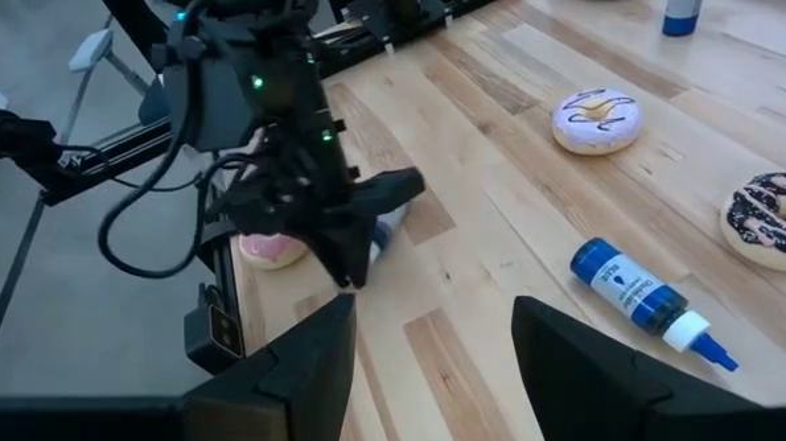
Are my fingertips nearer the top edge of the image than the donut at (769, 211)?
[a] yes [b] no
b
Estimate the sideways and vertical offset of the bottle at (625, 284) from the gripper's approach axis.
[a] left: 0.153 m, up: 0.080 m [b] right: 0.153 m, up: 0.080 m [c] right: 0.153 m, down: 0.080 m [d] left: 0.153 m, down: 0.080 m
c
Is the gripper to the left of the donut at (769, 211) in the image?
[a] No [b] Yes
b
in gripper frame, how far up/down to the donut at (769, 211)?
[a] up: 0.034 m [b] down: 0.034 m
b
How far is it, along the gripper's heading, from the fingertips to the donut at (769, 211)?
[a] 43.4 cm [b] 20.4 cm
b
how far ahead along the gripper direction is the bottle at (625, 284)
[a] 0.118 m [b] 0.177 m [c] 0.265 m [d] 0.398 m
b
